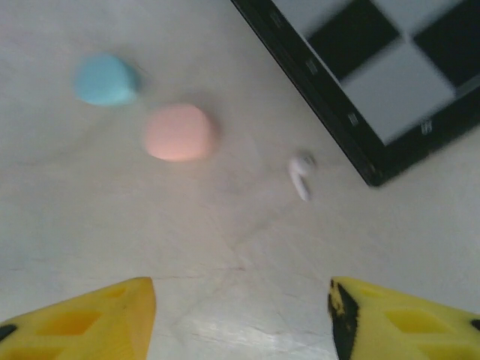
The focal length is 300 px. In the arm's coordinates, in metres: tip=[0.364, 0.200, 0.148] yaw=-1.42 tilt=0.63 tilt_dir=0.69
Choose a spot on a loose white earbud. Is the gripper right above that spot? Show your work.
Loose white earbud: pixel (299, 177)
Going straight down, the gripper lands at: (304, 240)
Error right in the image ≈ -0.002 m
Error up in the image ≈ 0.046 m
Image right, in the arm's axes = (cos(yaw), sin(yaw)) = (cos(-1.42), sin(-1.42)) = (0.150, -0.989)
Image up, in the arm's axes = (-sin(yaw), cos(yaw)) = (0.989, 0.150)
Move = error right × image right + error up × image up = -0.002 × (0.150, -0.989) + 0.046 × (0.989, 0.150) = (0.045, 0.009) m
Target = tip + move = (0.364, 0.200) + (0.045, 0.009) = (0.409, 0.209) m
Length of the move = √(0.045² + 0.009²) = 0.046 m
Lined up (within 0.02 m)? 0.046 ≥ 0.02, so no
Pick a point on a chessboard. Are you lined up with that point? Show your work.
Chessboard: pixel (405, 90)
Going straight down, the gripper lands at: (304, 240)
Error right in the image ≈ 0.063 m
Error up in the image ≈ 0.087 m
Image right, in the arm's axes = (cos(yaw), sin(yaw)) = (cos(-1.42), sin(-1.42)) = (0.150, -0.989)
Image up, in the arm's axes = (-sin(yaw), cos(yaw)) = (0.989, 0.150)
Move = error right × image right + error up × image up = 0.063 × (0.150, -0.989) + 0.087 × (0.989, 0.150) = (0.095, -0.049) m
Target = tip + move = (0.364, 0.200) + (0.095, -0.049) = (0.459, 0.151) m
Length of the move = √(0.095² + (-0.049)²) = 0.107 m
Lined up (within 0.02 m)? 0.107 ≥ 0.02, so no
